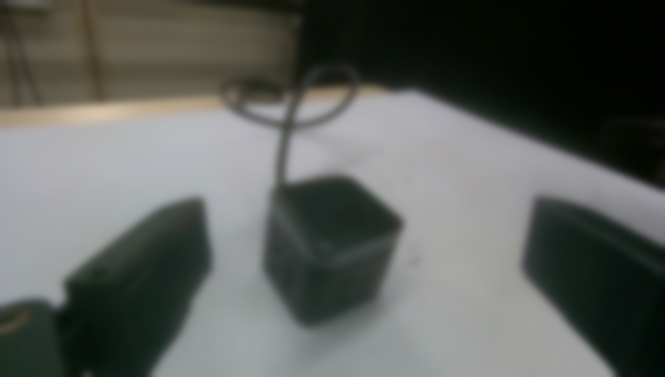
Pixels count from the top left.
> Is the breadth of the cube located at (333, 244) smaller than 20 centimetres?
Yes.
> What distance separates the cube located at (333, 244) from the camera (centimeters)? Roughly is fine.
16 centimetres.
